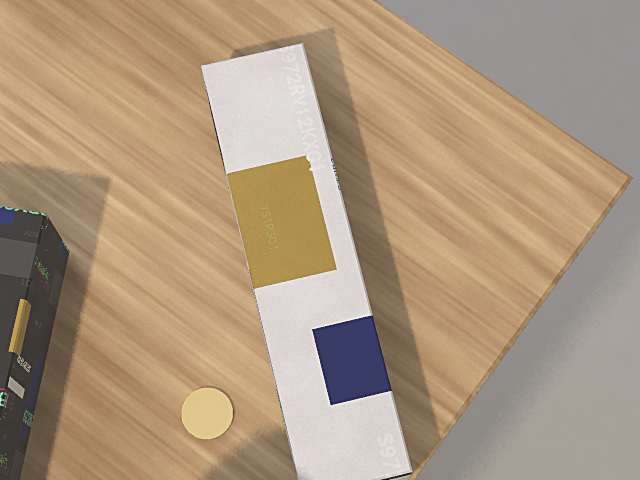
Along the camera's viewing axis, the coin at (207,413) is 62.8 centimeters out.
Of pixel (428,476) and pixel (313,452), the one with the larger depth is pixel (428,476).
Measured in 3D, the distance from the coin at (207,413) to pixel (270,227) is 8.3 centimeters.
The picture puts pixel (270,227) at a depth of 61.2 centimeters.
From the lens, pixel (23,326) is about 58.3 centimeters away.
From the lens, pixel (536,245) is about 65.0 centimeters away.
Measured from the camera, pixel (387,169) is 65.8 centimeters away.
